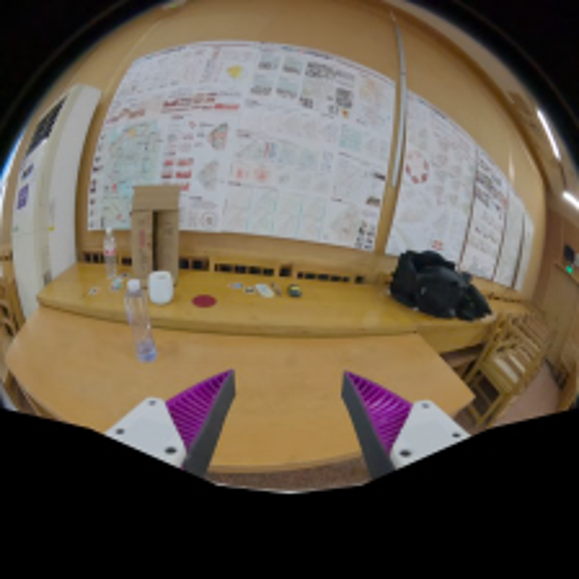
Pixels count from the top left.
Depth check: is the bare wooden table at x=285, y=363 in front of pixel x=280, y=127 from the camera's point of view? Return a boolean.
true
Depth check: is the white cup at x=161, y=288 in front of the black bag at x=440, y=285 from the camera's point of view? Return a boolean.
true
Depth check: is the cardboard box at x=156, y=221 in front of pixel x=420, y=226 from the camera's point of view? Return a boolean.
true
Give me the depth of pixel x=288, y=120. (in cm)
86.7 centimeters
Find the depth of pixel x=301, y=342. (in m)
0.753 meters
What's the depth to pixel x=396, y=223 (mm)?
1203 millimeters
